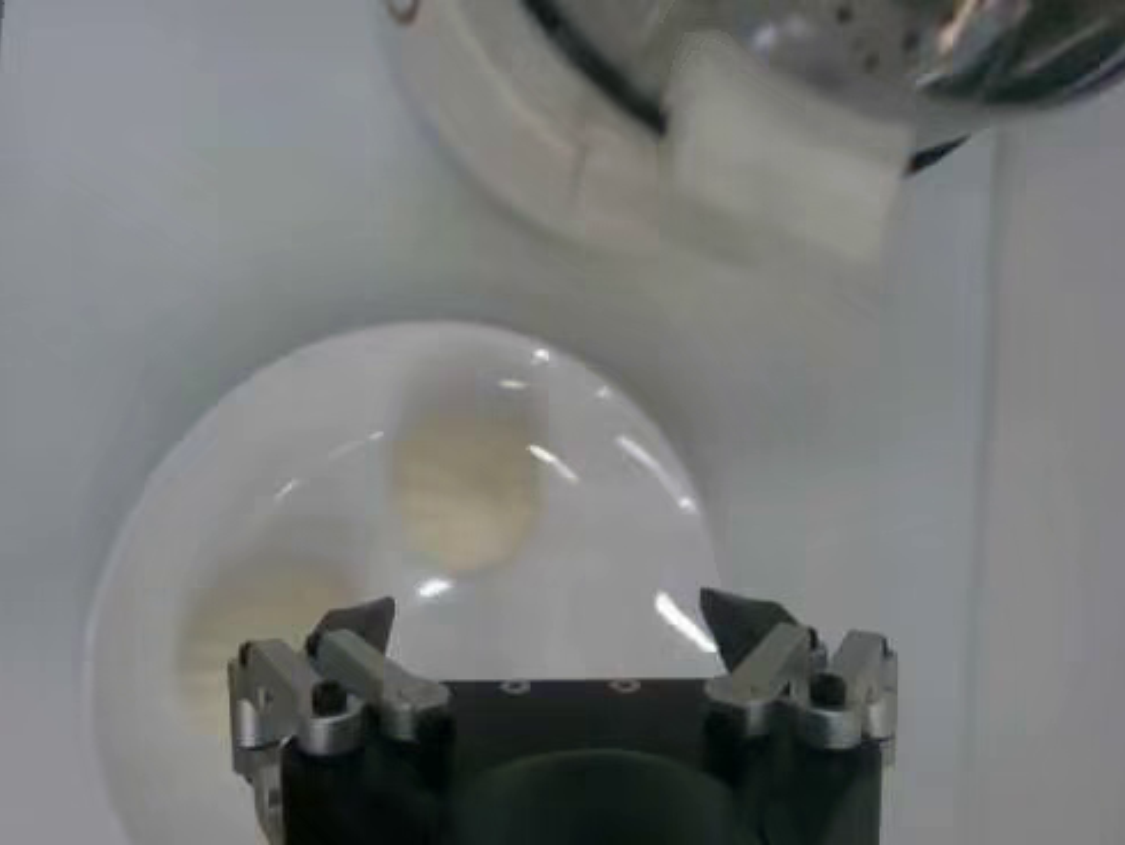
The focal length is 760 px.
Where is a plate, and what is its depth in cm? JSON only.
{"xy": [120, 598], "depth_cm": 32.4}
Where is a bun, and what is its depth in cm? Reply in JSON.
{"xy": [467, 487], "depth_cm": 39.0}
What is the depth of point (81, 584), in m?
0.34
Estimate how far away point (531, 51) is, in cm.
27.1
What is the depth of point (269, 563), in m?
0.36
